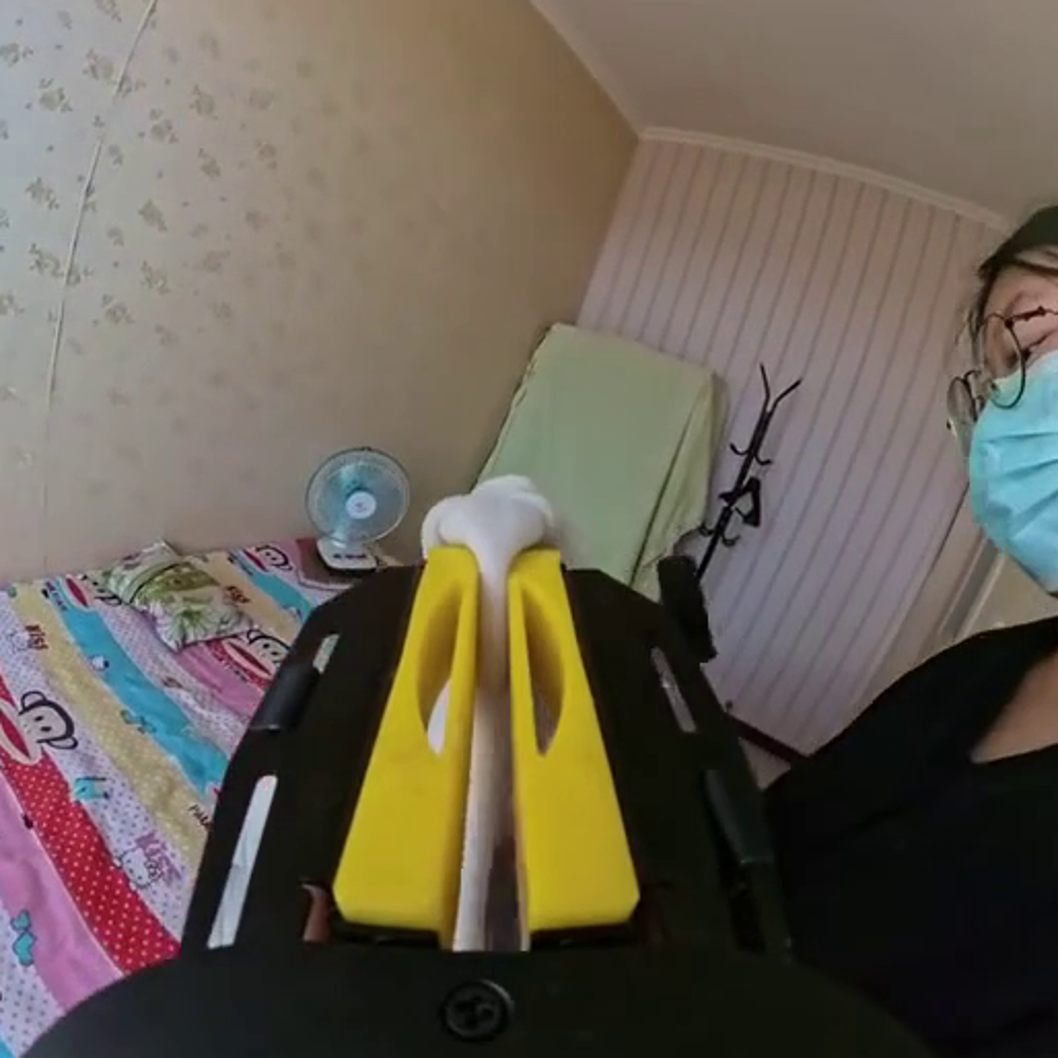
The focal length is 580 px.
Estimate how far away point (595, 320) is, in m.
2.72
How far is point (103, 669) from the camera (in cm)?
108.4
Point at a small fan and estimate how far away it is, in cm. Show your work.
Pixel: (361, 495)
Endpoints: (310, 485), (393, 530)
Apparent size = √((393 - 310)² + (530 - 485)²) = 94 px
Physical size ≈ 30.3 cm
Depth = focal length × physical size / apparent size = 580 × 30.3 / 94 = 187.0 cm
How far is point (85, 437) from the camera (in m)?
1.21
